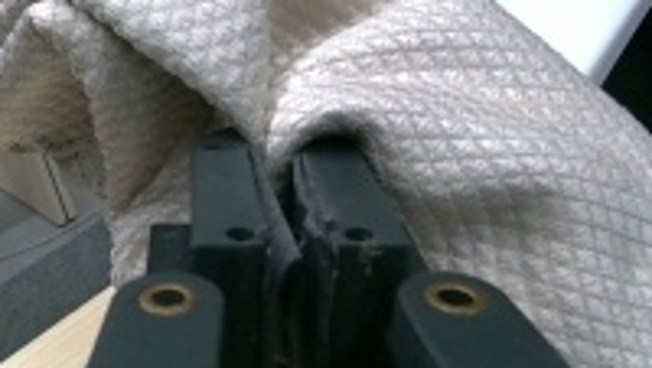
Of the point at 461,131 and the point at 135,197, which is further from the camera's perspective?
the point at 135,197

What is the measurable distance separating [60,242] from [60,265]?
0.324ft

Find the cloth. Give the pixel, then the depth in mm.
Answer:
(435, 105), 104 mm

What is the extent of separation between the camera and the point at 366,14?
0.405 feet

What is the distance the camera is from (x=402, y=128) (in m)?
0.10

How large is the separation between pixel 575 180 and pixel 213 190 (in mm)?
50

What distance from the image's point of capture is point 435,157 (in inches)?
3.94

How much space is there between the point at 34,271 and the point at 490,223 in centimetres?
178.9

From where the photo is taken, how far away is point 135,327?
6.5cm

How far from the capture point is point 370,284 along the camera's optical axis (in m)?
0.08

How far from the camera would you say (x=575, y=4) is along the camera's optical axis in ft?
0.61

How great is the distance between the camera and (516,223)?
10.3 cm

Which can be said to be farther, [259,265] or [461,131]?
[461,131]

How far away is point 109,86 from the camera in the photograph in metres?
0.10

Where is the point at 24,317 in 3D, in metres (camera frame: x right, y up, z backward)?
(-0.696, -0.312, -1.570)

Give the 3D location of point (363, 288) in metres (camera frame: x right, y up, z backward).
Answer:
(0.004, -0.011, -0.079)

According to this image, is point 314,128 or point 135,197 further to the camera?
point 135,197
